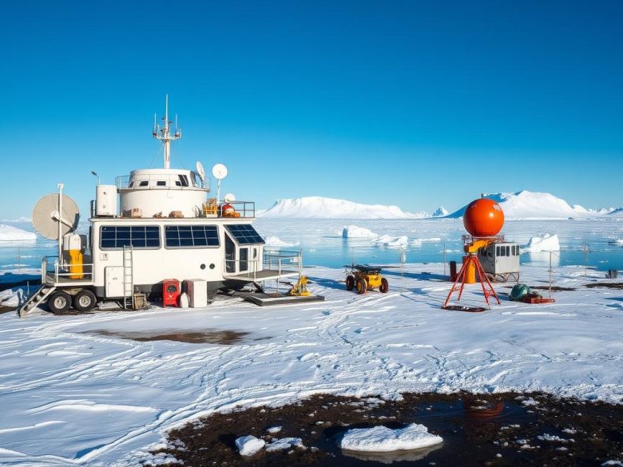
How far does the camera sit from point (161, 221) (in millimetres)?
19419

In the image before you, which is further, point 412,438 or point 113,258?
point 113,258

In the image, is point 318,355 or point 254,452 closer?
point 254,452

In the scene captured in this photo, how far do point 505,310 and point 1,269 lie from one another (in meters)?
34.6

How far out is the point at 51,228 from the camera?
2013 centimetres

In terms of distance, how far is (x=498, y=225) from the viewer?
25.4m

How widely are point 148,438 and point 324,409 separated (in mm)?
2765

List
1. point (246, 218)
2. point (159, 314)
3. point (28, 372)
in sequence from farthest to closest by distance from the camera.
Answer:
point (246, 218), point (159, 314), point (28, 372)

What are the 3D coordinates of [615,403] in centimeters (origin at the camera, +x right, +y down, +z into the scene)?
(506, 284, 850)

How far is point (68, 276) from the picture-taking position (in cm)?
1892

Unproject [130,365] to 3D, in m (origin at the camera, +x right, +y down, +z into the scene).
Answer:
(-3.81, 2.78, 11.11)

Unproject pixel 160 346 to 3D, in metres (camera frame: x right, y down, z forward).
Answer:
(-3.65, 2.74, 12.69)

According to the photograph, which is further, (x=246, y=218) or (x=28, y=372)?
(x=246, y=218)

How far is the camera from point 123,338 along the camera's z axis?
542 inches

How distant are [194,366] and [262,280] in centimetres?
1023

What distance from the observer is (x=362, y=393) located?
30.4ft

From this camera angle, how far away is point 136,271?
18833mm

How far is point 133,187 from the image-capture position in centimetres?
2034

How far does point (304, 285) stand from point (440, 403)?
1205 centimetres

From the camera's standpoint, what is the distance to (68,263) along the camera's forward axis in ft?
62.5

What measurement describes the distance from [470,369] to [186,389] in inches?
220

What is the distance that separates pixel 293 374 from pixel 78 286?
11412 millimetres

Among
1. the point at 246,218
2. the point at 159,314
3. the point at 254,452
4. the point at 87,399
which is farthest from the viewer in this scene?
the point at 246,218
